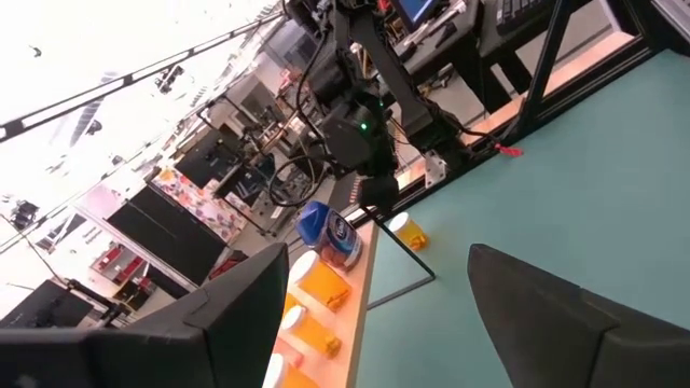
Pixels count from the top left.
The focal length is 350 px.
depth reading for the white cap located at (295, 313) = 353 mm
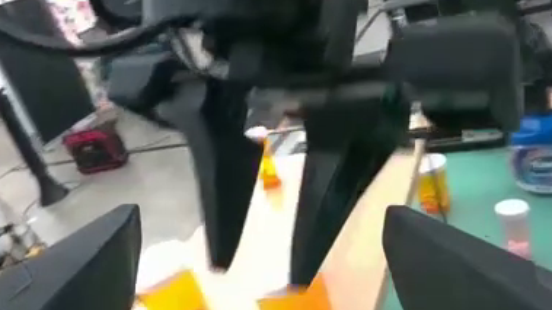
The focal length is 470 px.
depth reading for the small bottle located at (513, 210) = 460 mm
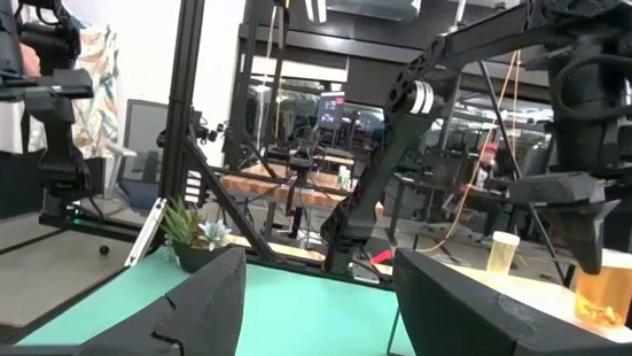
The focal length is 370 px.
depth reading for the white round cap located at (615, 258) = 335 mm
